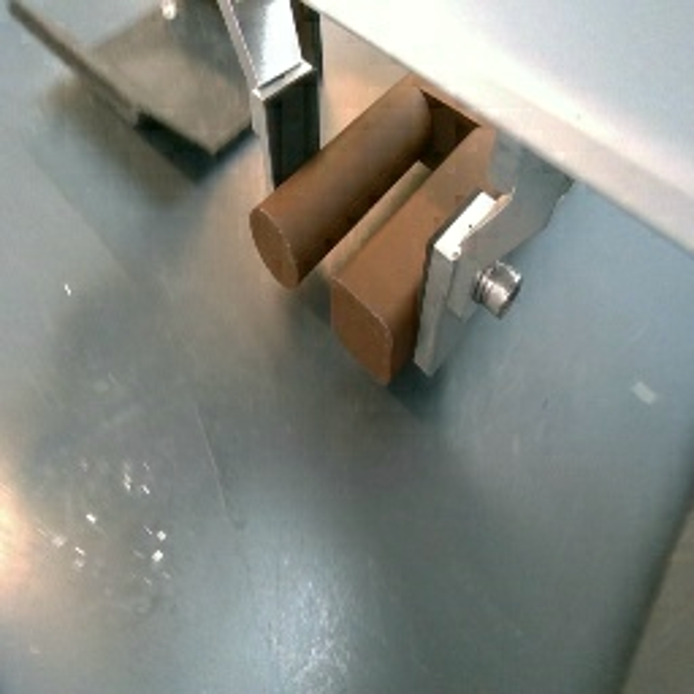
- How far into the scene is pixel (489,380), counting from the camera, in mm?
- approx. 146 mm
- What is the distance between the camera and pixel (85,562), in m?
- approx. 0.126 m
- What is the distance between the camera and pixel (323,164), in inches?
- approx. 5.9 in
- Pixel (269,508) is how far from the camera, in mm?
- approx. 130 mm
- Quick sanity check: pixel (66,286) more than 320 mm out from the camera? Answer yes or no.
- no
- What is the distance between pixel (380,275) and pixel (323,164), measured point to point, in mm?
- approx. 44 mm
